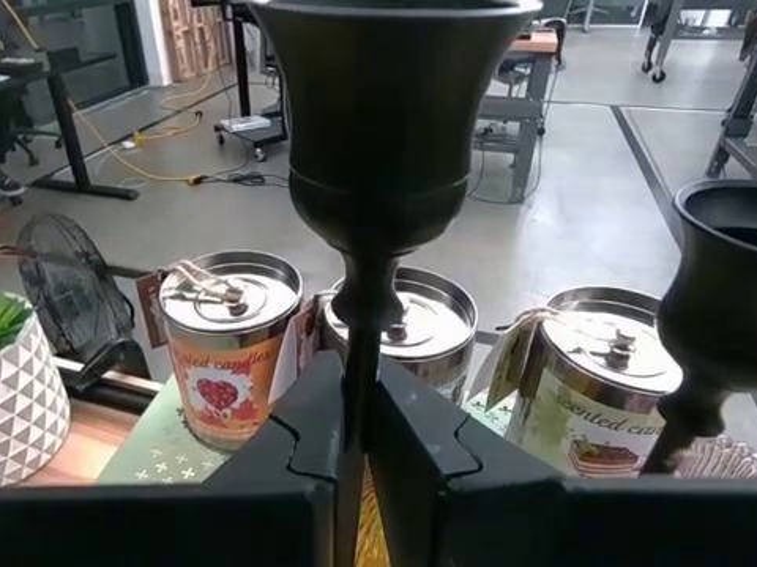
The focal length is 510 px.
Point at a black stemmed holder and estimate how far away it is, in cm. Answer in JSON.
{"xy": [734, 301], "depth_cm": 7.9}
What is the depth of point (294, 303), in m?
0.26
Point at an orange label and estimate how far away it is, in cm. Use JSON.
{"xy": [226, 377], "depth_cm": 25.9}
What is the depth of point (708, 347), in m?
0.09
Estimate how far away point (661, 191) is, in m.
3.08
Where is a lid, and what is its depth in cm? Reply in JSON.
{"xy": [246, 296], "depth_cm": 27.3}
